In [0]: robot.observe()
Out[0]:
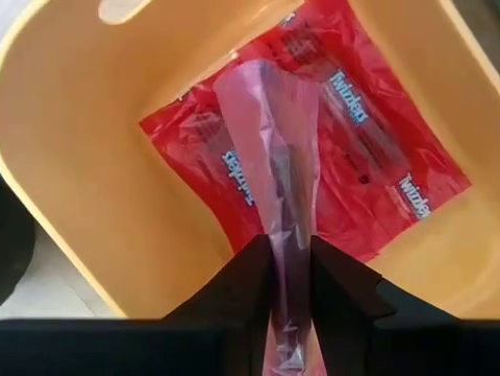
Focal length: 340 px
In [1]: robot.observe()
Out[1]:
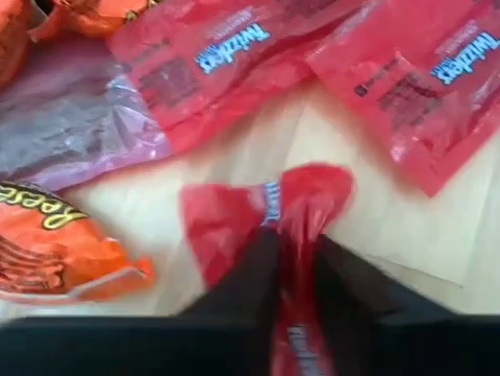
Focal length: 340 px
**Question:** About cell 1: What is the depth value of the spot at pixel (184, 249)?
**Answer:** 3.8 inches.

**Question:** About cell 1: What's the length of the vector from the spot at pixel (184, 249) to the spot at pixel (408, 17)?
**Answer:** 3.8 inches.

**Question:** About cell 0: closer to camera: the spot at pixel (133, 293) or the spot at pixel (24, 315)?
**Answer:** The spot at pixel (133, 293).

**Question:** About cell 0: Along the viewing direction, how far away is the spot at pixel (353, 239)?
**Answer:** 6.1 inches.

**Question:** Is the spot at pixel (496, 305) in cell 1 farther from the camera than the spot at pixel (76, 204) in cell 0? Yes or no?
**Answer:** No.

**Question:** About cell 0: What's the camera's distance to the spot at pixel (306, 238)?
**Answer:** 3.7 inches.

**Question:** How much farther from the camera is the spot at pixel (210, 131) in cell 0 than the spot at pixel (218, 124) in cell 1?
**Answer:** 2.1 inches.

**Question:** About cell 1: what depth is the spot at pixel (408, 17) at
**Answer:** 4.0 inches.

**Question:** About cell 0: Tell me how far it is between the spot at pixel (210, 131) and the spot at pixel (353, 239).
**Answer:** 3.2 inches.

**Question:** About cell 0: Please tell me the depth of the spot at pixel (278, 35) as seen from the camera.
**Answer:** 5.9 inches.

